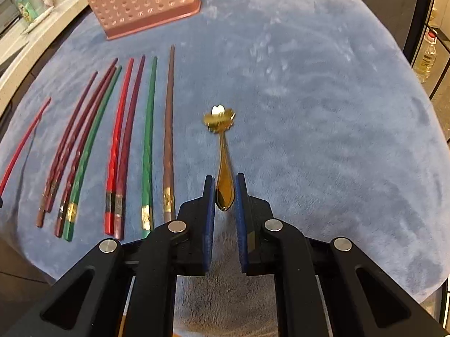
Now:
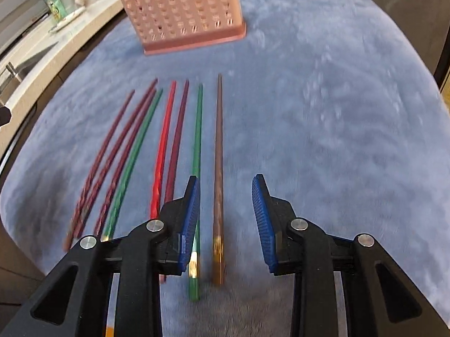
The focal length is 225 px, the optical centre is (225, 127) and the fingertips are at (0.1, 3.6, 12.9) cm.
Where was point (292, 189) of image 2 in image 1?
[238, 135]
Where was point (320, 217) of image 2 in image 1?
[268, 160]
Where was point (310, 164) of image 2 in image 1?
[256, 113]
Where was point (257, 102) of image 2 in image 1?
[206, 64]
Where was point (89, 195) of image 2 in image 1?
[58, 169]
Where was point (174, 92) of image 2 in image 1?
[132, 67]
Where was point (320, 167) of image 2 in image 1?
[266, 115]
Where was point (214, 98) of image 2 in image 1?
[167, 66]
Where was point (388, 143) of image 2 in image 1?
[338, 89]
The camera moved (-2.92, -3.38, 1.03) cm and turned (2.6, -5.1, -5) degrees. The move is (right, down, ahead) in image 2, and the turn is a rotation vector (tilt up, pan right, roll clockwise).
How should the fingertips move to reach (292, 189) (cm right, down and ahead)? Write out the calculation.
Match in image 1: (238, 135)
Lens distortion: small
Without the rotation = (238, 135) rotated by (-2.6, 5.1, 5) degrees = (257, 147)
Parallax in y = 147 - 189 = -42 px
Pixels from centre = 147 - 127 = 20 px
Depth = (focal length × move down - pixels from centre × move ahead) / parallax = (225 × (-3.38) - 20 × 1.03) / (-42) = (-760.5 - 20.6) / (-42) = -781.1 / (-42) = 18.6 cm
Right of the camera ≈ 5.8 cm
Down from the camera ≈ 5.4 cm
Offset = (right, down, depth) - fingertips = (5.8, 5.4, 18.6) - (0.1, 3.6, 12.9) = (5.7, 1.8, 5.7) cm
Would the fingertips close on that exact spot? no
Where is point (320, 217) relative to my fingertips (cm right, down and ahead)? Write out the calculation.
Match in image 1: (268, 160)
Lens distortion: too large to triangulate
Depth ≈ 15.7 cm
Right of the camera ≈ 7.5 cm
Down from the camera ≈ 7.1 cm
Offset = (right, down, depth) - fingertips = (7.5, 7.1, 15.7) - (0.1, 3.6, 12.9) = (7.4, 3.5, 2.8) cm
Would the fingertips close on that exact spot? no
